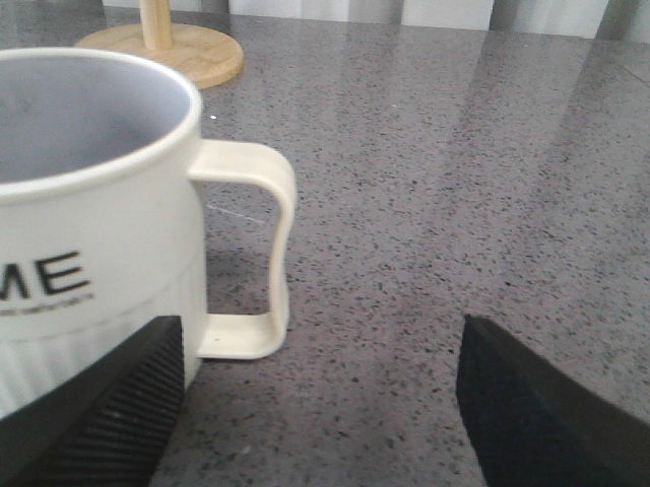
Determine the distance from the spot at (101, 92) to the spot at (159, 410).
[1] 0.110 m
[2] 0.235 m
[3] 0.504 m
[1]
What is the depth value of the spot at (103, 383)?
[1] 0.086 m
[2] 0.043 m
[1]
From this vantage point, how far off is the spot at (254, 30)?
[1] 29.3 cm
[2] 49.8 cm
[2]
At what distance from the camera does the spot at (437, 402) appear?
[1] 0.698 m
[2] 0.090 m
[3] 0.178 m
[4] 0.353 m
[3]
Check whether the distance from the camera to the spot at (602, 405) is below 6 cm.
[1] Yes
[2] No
[2]
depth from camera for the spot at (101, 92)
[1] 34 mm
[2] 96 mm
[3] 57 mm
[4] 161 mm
[4]
